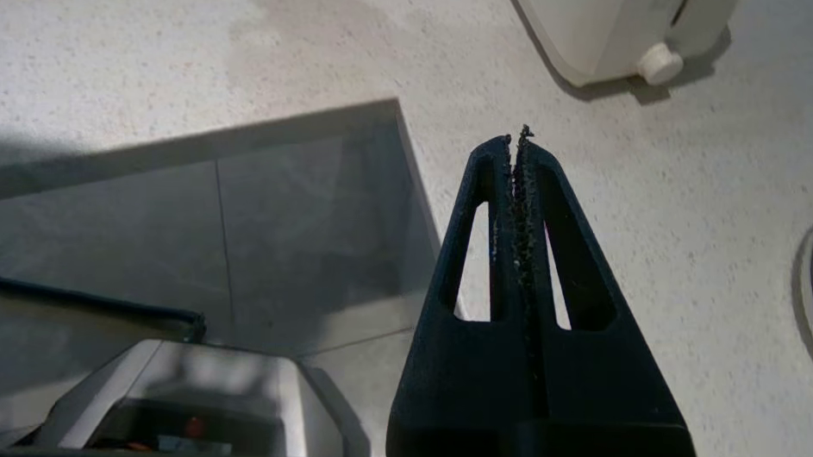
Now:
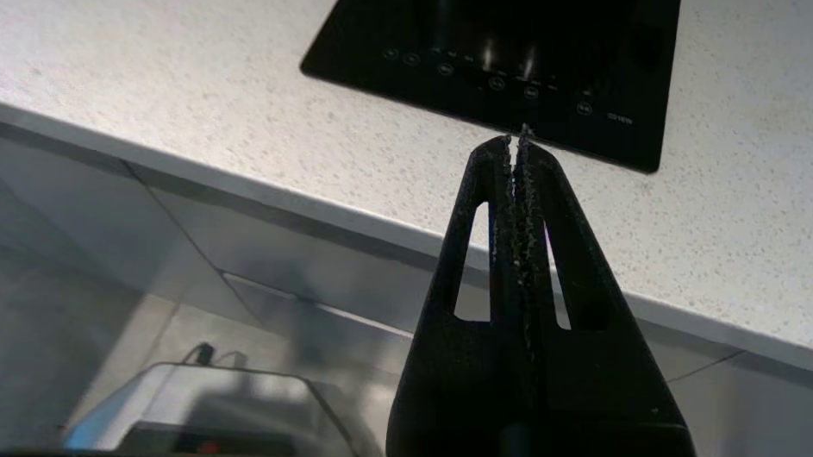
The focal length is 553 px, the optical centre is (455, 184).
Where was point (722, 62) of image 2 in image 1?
out of view
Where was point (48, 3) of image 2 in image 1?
out of view
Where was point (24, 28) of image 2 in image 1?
out of view
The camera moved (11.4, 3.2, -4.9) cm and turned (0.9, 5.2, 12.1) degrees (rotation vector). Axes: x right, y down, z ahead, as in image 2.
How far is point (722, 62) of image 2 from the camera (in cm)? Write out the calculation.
Match in image 1: out of view, so can't triangulate
Estimated depth ≈ 51.5 cm
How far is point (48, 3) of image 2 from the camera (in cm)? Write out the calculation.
Match in image 1: out of view, so can't triangulate
Estimated depth ≈ 48.8 cm
